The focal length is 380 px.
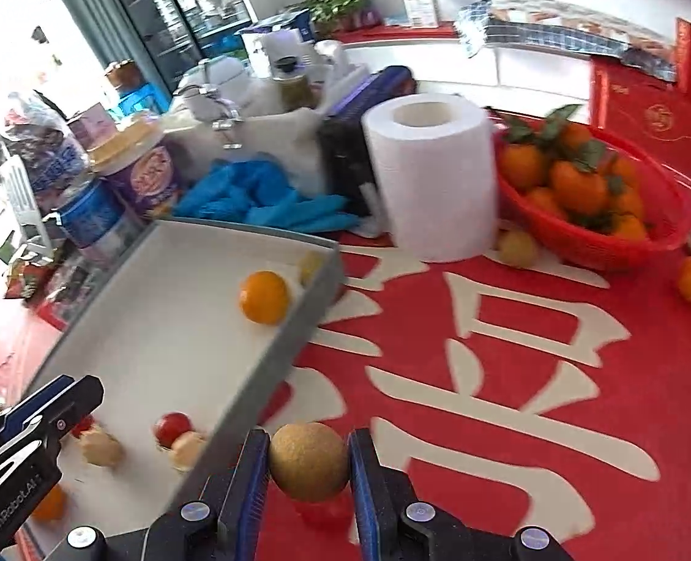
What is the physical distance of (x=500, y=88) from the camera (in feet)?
4.388

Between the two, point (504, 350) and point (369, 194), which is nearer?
point (504, 350)

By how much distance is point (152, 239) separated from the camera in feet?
1.107

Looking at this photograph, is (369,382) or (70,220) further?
(70,220)

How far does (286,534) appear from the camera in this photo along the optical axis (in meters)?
0.161

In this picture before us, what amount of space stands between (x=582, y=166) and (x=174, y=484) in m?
0.330

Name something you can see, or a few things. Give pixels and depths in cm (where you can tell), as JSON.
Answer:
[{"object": "orange", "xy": [264, 297], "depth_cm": 24.1}, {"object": "brown round fruit", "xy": [309, 462], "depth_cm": 9.7}, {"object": "cherry tomato", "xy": [324, 511]}, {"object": "grey tray", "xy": [306, 317], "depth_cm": 23.3}, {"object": "red tablecloth", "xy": [551, 415], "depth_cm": 17.5}]

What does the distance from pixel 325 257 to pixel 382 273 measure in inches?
1.97

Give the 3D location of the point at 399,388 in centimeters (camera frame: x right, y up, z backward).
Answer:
(3.1, -6.1, -20.8)

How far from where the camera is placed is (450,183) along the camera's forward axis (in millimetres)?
220

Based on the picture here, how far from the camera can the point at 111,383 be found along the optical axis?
25.5 centimetres

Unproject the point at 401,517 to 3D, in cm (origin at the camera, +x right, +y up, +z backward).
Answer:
(1.3, -5.1, -7.0)

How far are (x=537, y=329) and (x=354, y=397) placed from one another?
0.401 feet

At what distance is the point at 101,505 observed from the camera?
18.3 centimetres

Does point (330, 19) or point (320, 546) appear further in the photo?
point (330, 19)

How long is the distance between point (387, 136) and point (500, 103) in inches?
53.72

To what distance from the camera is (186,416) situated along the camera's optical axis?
0.673 ft

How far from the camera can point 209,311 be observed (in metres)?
0.281
